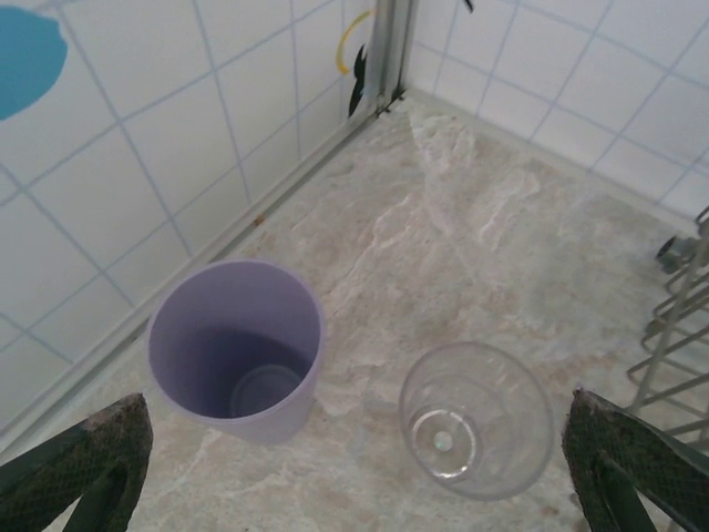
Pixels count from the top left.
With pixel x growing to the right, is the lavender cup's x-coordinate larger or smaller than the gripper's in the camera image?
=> smaller
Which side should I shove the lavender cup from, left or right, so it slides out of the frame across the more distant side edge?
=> left
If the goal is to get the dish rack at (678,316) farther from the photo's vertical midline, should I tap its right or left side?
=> left
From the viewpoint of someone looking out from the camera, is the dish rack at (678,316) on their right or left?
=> right
